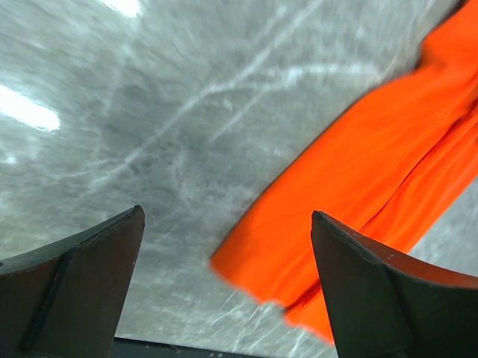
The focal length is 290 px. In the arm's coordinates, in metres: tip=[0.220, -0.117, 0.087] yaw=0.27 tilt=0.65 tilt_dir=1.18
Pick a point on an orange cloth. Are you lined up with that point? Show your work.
Orange cloth: pixel (396, 160)
Where the gripper would land if lowered vertically: (185, 167)
Error right in the picture ≈ 0.197 m
Error up in the picture ≈ -0.012 m (as if seen from straight overhead; perspective puts the point's pixel above the landing spot)
Picture right, in the arm's axes = (cos(yaw), sin(yaw)) = (cos(0.27), sin(0.27)) = (0.964, 0.267)
Picture up, in the arm's axes = (-sin(yaw), cos(yaw)) = (-0.267, 0.964)
Move = error right · picture right + error up · picture up = 0.197 · (0.964, 0.267) + (-0.012) · (-0.267, 0.964) = (0.193, 0.041) m
Target = tip + move = (0.220, -0.117) + (0.193, 0.041) = (0.413, -0.076) m
Length of the move = √(0.193² + 0.041²) = 0.197 m
Lined up (within 0.02 m)? 0.197 ≥ 0.02, so no
